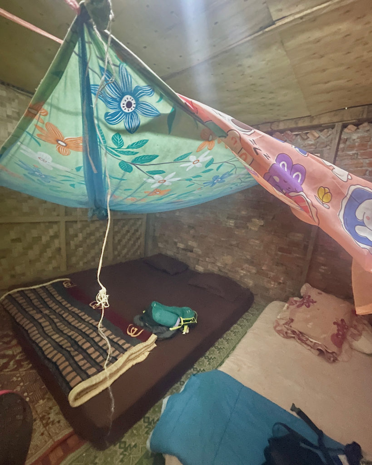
- camera distance difference the dark pillow located at (218, 285) vs the pink floral pillow located at (316, 321) (cm): 55
- farther object (the teal green backpack located at (166, 319) | point (306, 382)): teal green backpack located at (166, 319)
- camera proximity point (353, 22) vs point (339, 357): point (353, 22)
- point (324, 361) camera range (cm): 152
- the pink floral pillow located at (316, 321) → the teal green backpack located at (166, 319) length (cm): 96
